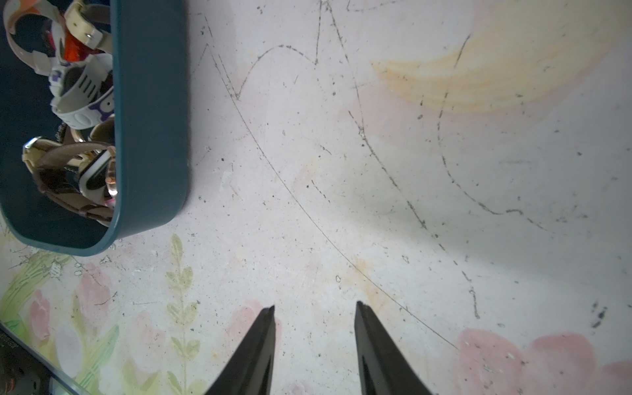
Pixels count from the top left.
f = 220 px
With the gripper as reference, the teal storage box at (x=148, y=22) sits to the left.
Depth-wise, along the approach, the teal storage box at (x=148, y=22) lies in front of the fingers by 13 cm.
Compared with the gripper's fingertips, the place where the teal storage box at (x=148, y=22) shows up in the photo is higher.
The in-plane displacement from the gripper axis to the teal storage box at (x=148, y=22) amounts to 12 cm left and 12 cm up.
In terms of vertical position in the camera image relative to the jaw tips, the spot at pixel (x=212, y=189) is further up.
